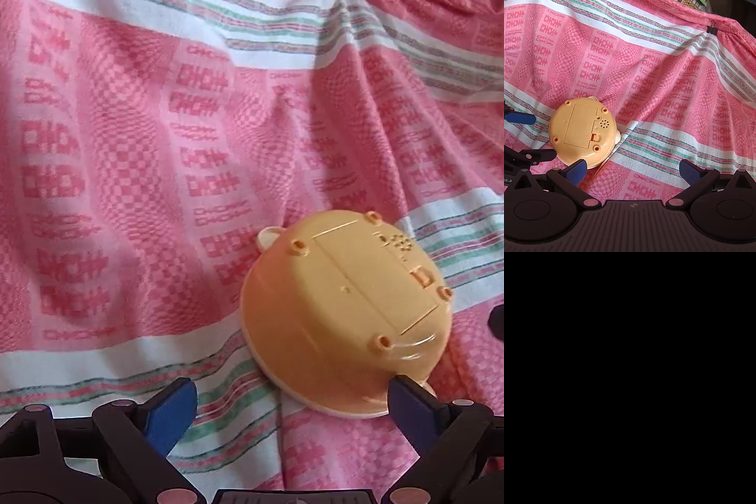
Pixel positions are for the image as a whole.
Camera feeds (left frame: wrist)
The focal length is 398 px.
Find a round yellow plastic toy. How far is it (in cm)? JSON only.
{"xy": [352, 308], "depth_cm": 15.7}
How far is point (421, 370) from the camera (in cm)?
15.6
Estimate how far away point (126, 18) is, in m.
0.155
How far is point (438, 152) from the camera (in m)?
0.281
